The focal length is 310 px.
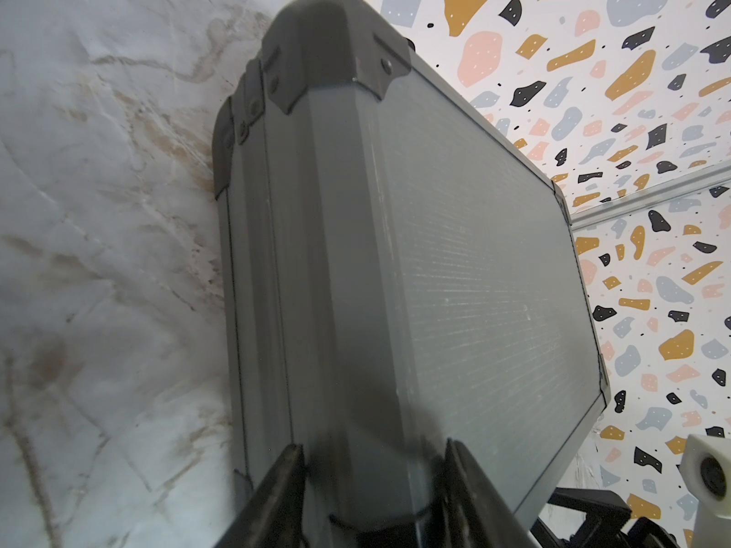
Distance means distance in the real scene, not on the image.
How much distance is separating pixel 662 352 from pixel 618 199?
0.991 feet

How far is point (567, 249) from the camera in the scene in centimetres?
26.2

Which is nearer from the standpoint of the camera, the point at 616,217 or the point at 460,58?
the point at 460,58

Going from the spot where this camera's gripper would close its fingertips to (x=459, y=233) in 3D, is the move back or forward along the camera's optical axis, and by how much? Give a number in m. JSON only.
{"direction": "forward", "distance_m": 0.035}

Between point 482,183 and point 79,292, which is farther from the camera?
point 482,183

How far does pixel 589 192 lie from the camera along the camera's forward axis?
0.621 m

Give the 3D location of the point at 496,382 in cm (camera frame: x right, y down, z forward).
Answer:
(5.3, 4.1, 12.1)

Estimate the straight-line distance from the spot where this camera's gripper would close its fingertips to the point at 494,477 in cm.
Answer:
4.4

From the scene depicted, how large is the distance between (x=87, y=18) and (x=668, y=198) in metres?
0.863

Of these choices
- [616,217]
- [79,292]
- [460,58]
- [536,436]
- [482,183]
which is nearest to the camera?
[79,292]

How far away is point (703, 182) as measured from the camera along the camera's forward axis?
568 mm

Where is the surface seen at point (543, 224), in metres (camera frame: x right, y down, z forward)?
(0.128, -0.033, 0.218)

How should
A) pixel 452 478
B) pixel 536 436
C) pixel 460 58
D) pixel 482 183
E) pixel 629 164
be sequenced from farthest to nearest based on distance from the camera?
pixel 629 164 → pixel 460 58 → pixel 482 183 → pixel 536 436 → pixel 452 478

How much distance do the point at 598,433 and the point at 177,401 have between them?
78.8 cm

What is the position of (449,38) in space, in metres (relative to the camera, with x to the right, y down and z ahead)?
(0.093, -0.242, 0.343)

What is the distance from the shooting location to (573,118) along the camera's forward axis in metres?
0.450

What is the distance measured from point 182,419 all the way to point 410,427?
10.8cm

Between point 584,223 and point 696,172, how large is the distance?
0.192 meters

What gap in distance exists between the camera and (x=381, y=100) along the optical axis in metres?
0.107

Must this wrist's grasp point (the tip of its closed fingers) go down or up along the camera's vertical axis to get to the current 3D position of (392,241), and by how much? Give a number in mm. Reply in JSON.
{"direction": "up", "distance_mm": 63}

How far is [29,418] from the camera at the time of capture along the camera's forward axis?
0.104 metres

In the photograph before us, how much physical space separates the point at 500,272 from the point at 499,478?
0.281 ft

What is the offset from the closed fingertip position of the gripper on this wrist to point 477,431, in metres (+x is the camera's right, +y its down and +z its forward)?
(0.034, -0.005, 0.006)

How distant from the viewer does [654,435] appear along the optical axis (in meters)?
0.559

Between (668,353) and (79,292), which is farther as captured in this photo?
(668,353)

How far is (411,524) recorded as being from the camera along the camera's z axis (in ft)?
0.226

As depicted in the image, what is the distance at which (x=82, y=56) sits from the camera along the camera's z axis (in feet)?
0.457
